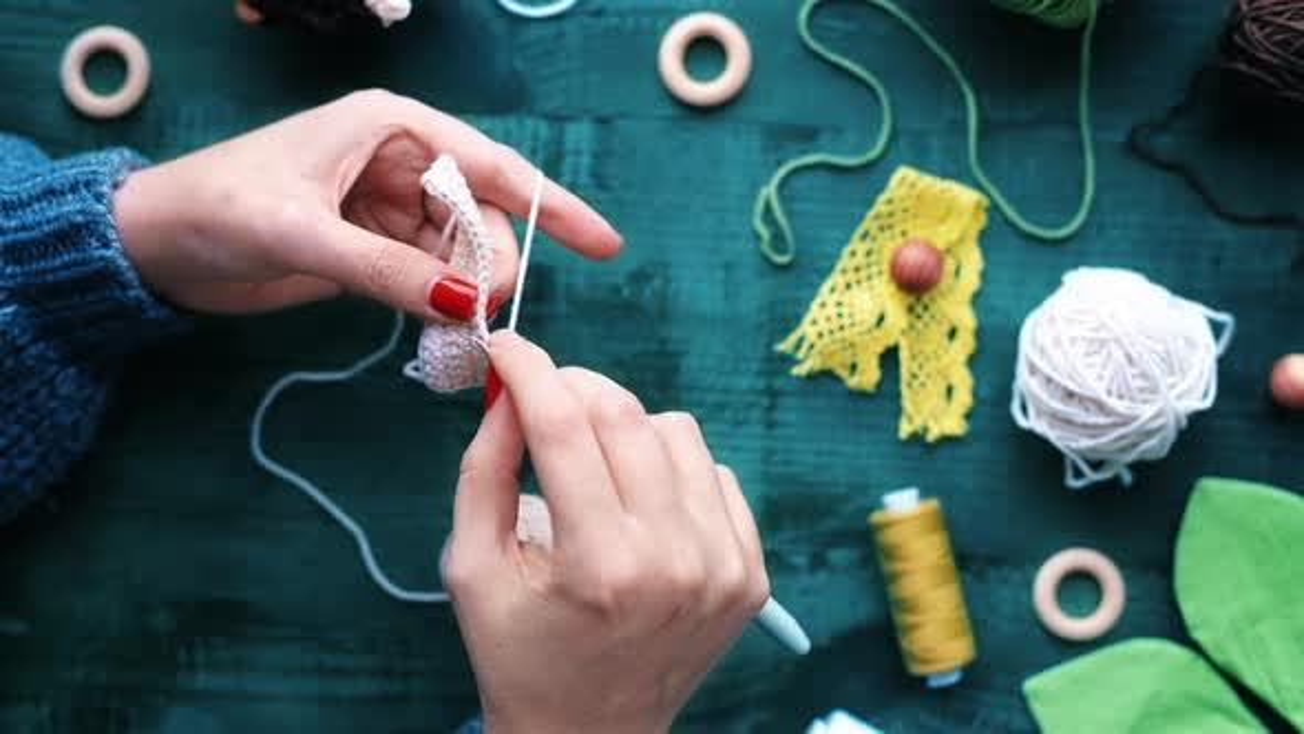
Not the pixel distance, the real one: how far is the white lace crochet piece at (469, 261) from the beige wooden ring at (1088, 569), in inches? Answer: Somewhere around 8.5 in.
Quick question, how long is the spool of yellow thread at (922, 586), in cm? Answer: Probably 5.8 cm.
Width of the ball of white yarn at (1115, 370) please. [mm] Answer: About 59 mm across.
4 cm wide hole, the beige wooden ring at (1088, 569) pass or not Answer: Yes.
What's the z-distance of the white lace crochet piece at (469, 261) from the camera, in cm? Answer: Estimated at 50.8 cm.
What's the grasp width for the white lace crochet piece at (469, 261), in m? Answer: 0.018 m
